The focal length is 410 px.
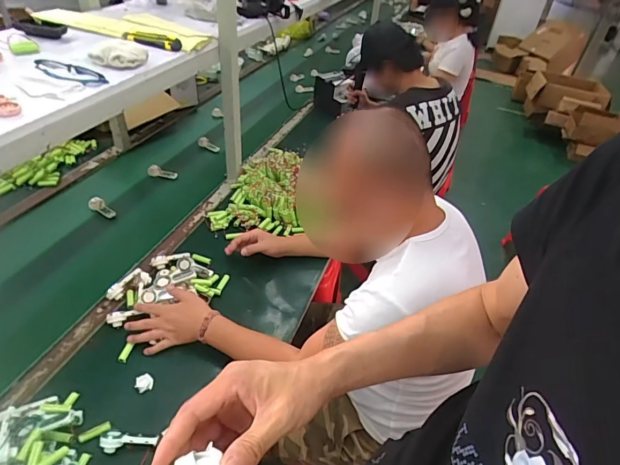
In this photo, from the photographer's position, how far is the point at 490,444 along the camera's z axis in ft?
1.043

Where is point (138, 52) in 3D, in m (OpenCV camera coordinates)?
(-0.370, -0.390, 0.925)

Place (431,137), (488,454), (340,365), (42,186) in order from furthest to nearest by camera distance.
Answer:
1. (431,137)
2. (42,186)
3. (340,365)
4. (488,454)

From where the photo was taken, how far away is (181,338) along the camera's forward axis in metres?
0.900

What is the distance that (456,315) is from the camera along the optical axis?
463 millimetres

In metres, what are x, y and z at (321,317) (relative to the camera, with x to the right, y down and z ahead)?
(0.037, 0.253, 1.225)

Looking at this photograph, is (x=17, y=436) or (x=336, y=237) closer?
(x=17, y=436)

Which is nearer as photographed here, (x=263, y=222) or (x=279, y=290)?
(x=279, y=290)

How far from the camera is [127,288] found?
1.019 m

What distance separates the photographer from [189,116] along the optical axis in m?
1.790

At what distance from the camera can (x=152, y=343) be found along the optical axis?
0.913m

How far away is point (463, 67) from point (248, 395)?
9.089ft

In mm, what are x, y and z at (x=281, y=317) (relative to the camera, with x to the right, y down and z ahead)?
(-70, 210, 1021)

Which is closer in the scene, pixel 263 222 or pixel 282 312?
pixel 282 312

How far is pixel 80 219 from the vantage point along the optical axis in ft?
4.010

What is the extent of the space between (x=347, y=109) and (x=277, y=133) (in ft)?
1.415

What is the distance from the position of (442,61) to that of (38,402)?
2416 millimetres

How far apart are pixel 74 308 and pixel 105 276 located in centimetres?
11.4

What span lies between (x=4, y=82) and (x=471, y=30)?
249.3cm

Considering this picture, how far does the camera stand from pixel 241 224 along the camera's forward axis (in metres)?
1.237

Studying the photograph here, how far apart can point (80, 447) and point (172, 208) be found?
79.8 centimetres

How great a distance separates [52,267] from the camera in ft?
3.663

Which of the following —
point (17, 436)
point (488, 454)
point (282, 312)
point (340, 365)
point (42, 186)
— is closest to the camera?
point (488, 454)
